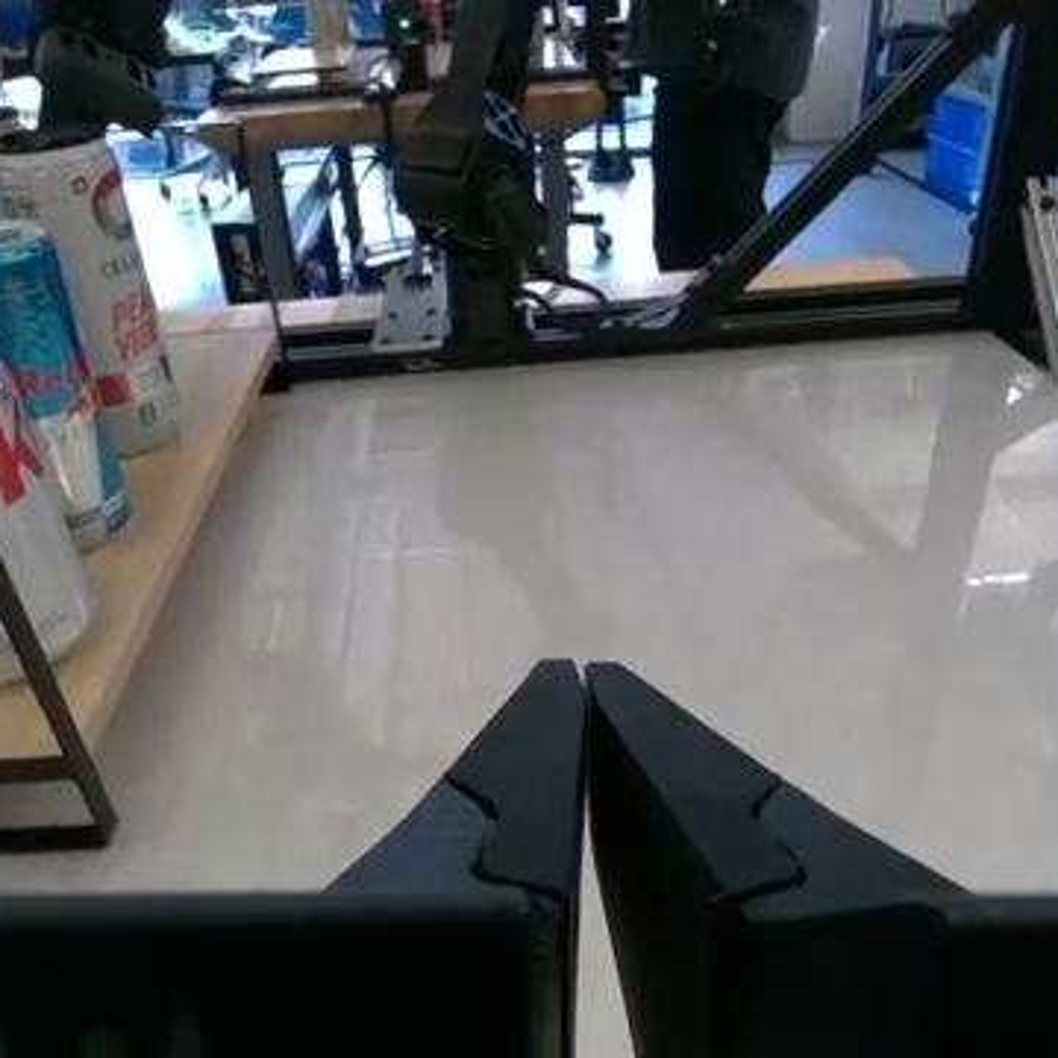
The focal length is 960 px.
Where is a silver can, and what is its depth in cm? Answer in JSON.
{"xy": [54, 171], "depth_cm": 41.5}
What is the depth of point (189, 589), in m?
0.48
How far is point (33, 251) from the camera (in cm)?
36.8
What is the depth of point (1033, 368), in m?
0.63
